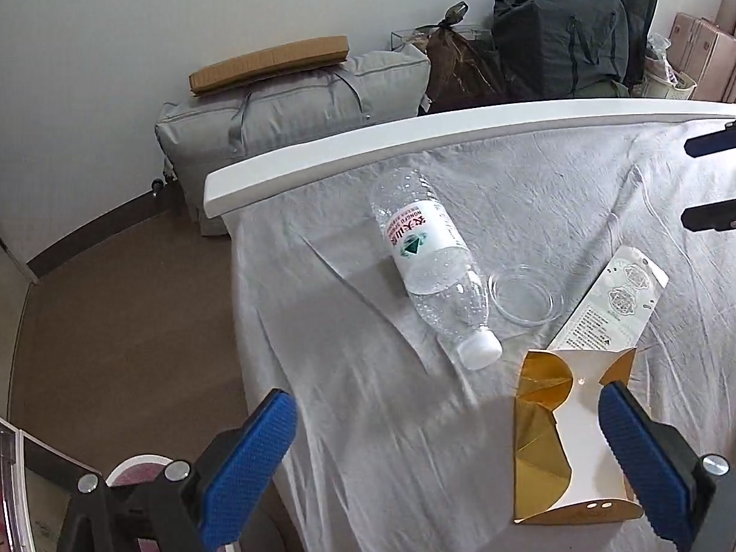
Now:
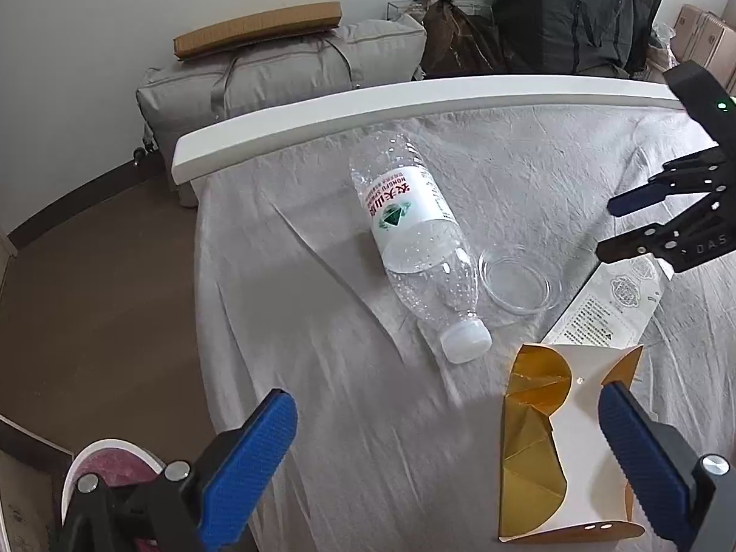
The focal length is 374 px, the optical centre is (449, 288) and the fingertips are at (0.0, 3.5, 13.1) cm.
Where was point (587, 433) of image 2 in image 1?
[588, 425]
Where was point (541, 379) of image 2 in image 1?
[546, 381]
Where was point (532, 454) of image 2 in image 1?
[541, 445]
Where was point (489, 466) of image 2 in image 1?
[503, 457]
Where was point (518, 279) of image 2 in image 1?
[524, 295]
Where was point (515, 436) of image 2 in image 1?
[525, 430]
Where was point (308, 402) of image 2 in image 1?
[345, 409]
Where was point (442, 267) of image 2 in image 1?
[457, 288]
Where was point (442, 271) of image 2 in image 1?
[456, 291]
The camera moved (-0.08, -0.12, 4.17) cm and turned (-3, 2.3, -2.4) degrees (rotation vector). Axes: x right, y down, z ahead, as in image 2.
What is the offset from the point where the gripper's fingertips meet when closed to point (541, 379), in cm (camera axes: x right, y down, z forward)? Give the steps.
In image 1: (546, 381)
Lens distortion: too large to triangulate
Estimated depth ≈ 24.8 cm
Right of the camera ≈ 6.4 cm
Down from the camera ≈ 6.3 cm
From the fingertips = (right, down, depth) - fingertips = (6.4, 6.3, 24.8) - (0.0, 3.5, 13.1) = (6.4, 2.8, 11.7) cm
If I closed now, would that point be between the fingertips? no
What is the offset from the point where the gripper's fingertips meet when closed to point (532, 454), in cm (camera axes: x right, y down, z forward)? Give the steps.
In image 1: (541, 445)
Lens distortion: significant, but it mostly cancels in the depth
Corrected for the turn = (541, 445) rotated by (3, -2.3, 2.4) degrees = (517, 424)
Shift in y = 424 - 454 = -30 px
Pixels from centre = 424 - 288 = 136 px
Depth = (focal length · move down - pixels from centre · move ahead) / shift = (374 · (-0.12) - 136 · 4.17) / (-30) = (-44.88 - 567.12) / (-30) = -612 / (-30) = 20.4 cm
Right of the camera ≈ 5.0 cm
Down from the camera ≈ 9.9 cm
From the fingertips = (right, down, depth) - fingertips = (5.0, 9.9, 20.4) - (0.0, 3.5, 13.1) = (5.0, 6.4, 7.3) cm
If I closed now, would that point be between the fingertips? no
